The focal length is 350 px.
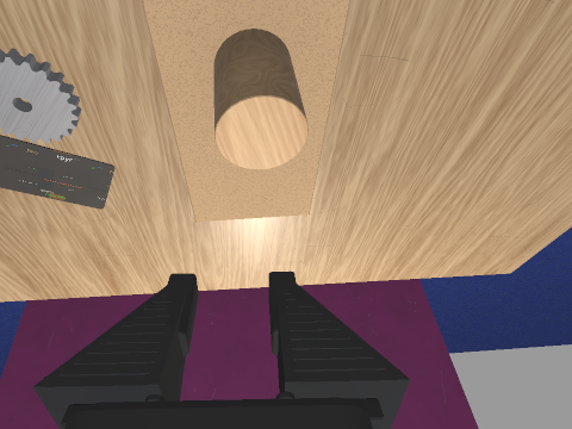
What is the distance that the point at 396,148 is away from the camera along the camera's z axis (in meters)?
0.265

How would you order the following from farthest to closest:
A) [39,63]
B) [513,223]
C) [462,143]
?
[513,223], [462,143], [39,63]

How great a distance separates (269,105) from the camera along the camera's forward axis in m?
0.126

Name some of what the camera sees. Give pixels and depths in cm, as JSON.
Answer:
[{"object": "cylinder", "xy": [257, 101], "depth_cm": 12.4}, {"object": "box", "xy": [191, 97], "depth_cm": 17.4}, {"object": "card", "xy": [38, 169], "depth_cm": 23.1}, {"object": "gear", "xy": [14, 80], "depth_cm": 17.2}]

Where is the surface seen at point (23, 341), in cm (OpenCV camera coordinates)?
(-44.6, 21.6, 55.6)

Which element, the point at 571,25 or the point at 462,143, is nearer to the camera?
the point at 571,25

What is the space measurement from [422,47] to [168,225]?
0.758 ft

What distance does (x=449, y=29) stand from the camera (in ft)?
0.647

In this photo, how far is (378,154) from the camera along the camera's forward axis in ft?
0.876

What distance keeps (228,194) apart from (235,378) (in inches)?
17.08

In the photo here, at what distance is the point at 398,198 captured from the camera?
0.315 m

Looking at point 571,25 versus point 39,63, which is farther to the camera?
point 571,25

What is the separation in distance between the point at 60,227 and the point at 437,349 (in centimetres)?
61.9

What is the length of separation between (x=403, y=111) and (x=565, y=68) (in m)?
0.096

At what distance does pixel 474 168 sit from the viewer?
29.6 centimetres

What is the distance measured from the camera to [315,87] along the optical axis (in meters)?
0.180

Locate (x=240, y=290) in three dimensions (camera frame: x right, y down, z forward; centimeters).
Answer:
(-8.9, 14.4, 65.9)

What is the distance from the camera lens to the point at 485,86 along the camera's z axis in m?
0.231
